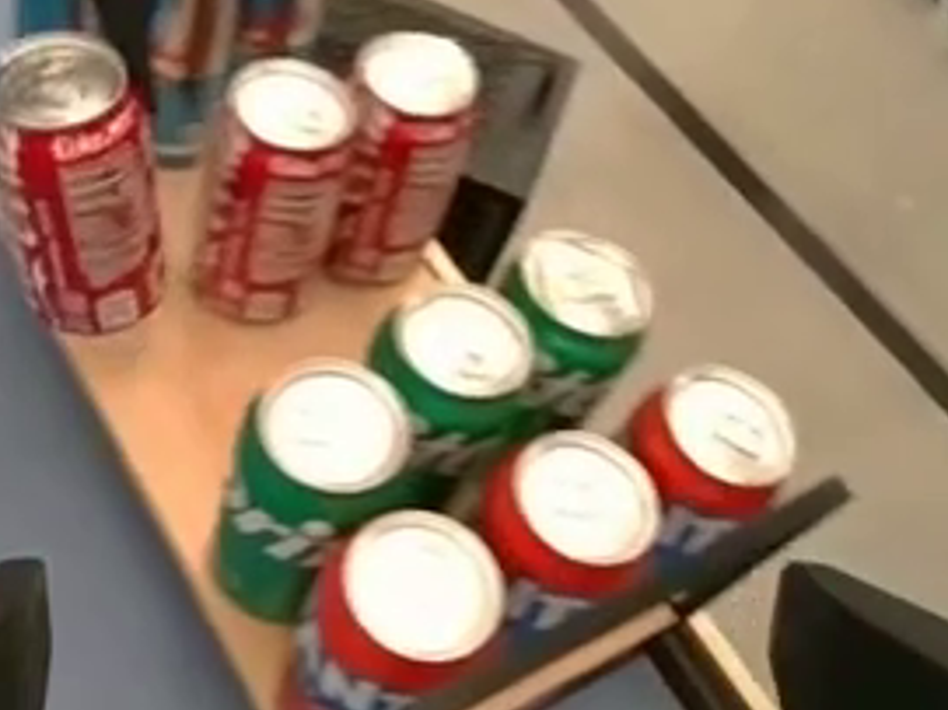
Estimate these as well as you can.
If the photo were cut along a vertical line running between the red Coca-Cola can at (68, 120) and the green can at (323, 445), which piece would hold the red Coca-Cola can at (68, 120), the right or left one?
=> left
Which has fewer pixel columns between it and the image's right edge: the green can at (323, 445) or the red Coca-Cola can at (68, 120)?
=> the green can
